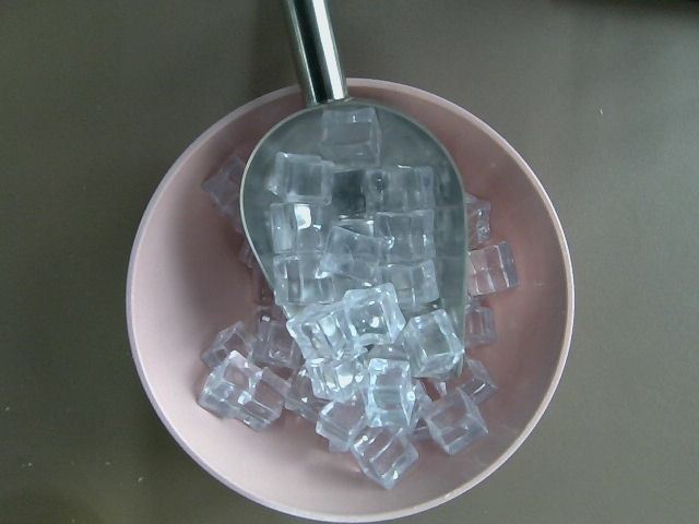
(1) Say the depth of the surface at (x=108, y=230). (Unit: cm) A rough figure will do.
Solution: 32
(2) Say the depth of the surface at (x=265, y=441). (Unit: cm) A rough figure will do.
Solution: 27
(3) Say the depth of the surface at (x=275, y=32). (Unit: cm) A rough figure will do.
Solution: 31
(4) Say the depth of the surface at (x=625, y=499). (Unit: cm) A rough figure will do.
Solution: 33
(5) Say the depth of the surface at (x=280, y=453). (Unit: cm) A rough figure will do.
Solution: 27
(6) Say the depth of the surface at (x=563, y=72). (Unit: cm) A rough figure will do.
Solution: 31
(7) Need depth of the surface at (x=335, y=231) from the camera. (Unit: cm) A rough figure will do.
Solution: 23
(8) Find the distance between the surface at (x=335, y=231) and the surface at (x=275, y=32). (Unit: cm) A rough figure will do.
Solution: 16
